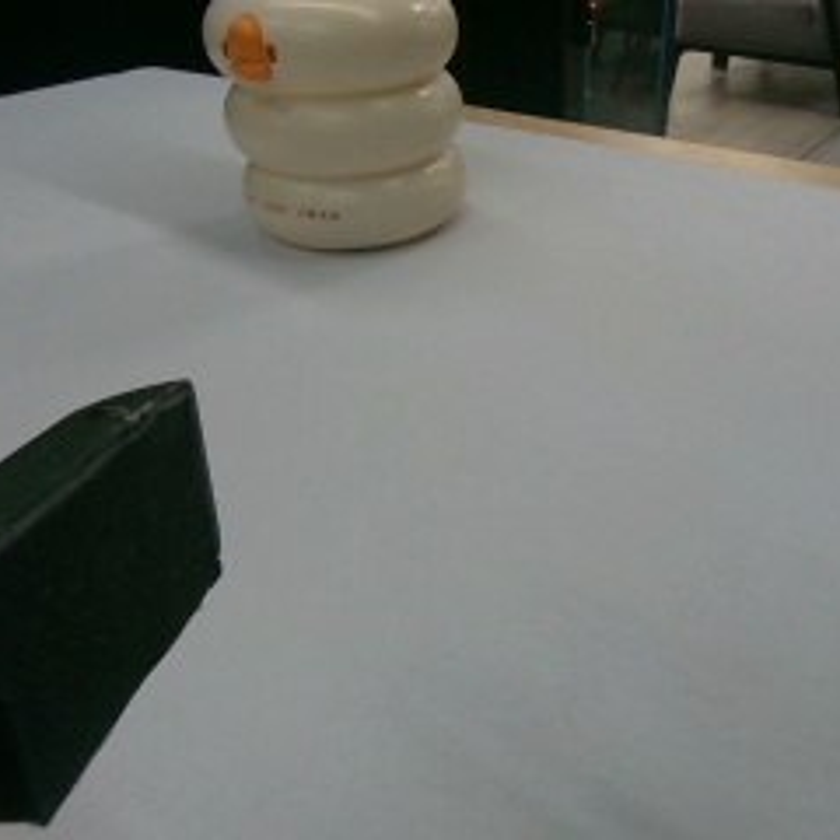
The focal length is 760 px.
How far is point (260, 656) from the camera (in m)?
0.166
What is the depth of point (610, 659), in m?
0.164
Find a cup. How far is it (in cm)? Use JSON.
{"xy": [341, 120], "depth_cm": 30.0}
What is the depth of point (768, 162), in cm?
50.2
